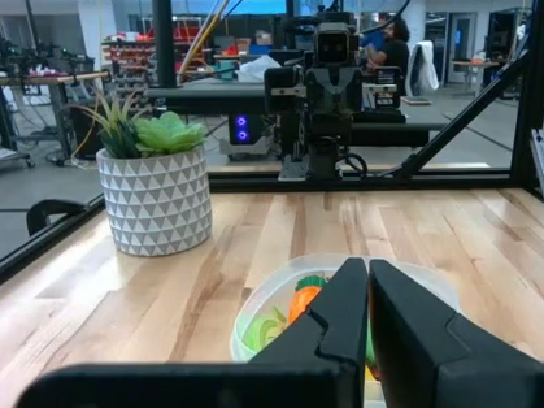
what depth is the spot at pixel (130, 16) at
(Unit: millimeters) The depth is 4684 mm.
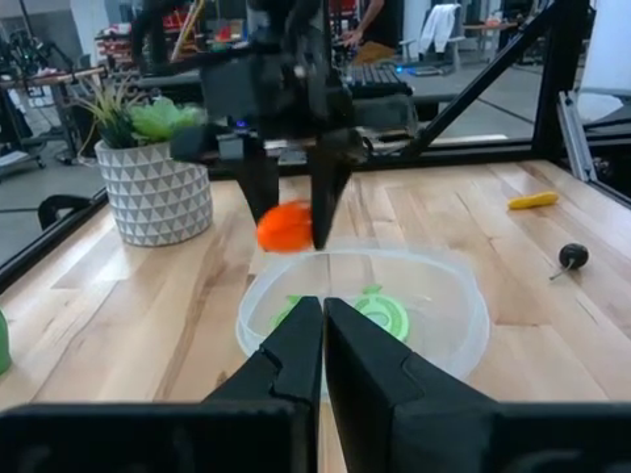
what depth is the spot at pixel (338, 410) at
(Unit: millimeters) The depth is 86 mm.
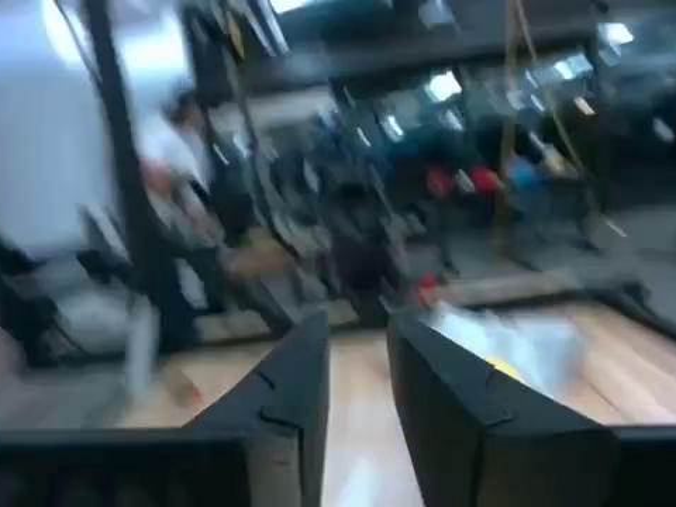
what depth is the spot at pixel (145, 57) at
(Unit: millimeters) The depth is 2959 mm.
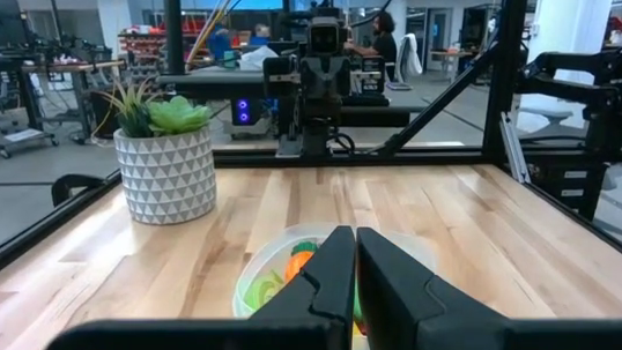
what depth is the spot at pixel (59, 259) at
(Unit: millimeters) The depth is 454 mm.
